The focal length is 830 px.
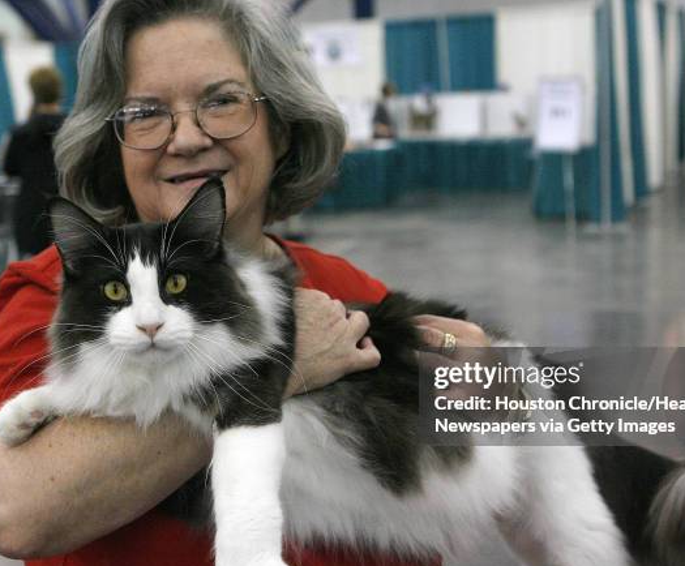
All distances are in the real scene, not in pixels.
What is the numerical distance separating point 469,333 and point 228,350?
46 cm

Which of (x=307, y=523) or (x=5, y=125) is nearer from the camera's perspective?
(x=307, y=523)

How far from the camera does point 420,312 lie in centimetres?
140

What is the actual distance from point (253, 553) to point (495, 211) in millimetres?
10037

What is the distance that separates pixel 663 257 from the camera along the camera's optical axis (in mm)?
7041

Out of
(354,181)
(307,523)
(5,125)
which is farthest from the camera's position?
(5,125)

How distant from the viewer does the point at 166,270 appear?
1.03 meters

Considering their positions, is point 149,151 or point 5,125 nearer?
point 149,151

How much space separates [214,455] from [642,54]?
10167 millimetres

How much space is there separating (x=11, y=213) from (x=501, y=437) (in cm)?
704

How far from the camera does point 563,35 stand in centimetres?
1248

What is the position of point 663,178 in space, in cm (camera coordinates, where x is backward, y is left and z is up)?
(-1276, -492, 161)

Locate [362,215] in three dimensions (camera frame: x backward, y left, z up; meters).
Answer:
(-10.69, -0.25, 0.86)

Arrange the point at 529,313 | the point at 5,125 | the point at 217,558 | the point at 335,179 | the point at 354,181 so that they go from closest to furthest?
the point at 217,558
the point at 335,179
the point at 529,313
the point at 354,181
the point at 5,125

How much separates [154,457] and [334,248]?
7.13 meters

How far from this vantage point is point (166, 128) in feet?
4.27

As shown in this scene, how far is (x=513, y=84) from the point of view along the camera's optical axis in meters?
13.5

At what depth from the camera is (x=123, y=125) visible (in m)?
1.35

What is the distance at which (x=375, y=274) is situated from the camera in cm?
685

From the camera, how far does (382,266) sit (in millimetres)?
7155

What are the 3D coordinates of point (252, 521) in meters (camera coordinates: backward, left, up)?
(-0.91, 0.10, -0.26)

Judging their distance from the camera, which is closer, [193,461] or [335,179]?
[193,461]

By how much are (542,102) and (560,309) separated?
4.21 m
